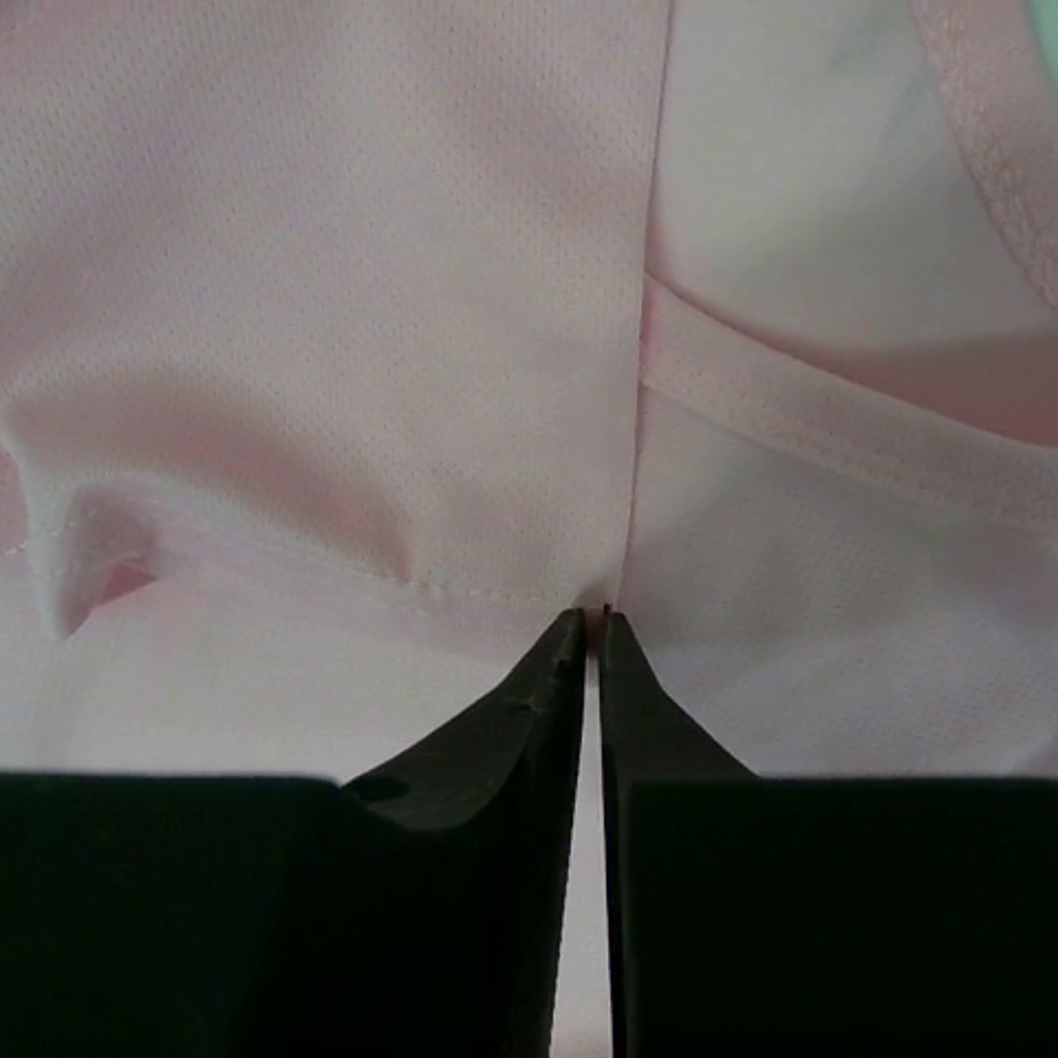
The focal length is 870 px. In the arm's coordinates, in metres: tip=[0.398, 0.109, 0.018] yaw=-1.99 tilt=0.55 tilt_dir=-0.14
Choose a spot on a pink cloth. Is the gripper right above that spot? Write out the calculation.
Pink cloth: at (349, 340)
Spot straight below the gripper: (595, 625)
Error right in the picture ~ -0.040 m
Error up in the picture ~ 0.049 m
Picture right, in the arm's axes = (cos(yaw), sin(yaw)) = (cos(-1.99), sin(-1.99)) = (-0.407, -0.913)
Picture up, in the arm's axes = (-sin(yaw), cos(yaw)) = (0.913, -0.407)
Move = error right * picture right + error up * picture up = -0.040 * (-0.407, -0.913) + 0.049 * (0.913, -0.407) = (0.061, 0.017) m
New position = tip + move = (0.398, 0.109) + (0.061, 0.017) = (0.459, 0.126) m
Distance to move = sqrt(0.061**2 + 0.017**2) = 0.063 m
Lined up (within 0.02 m)? 0.063 >= 0.02, so no
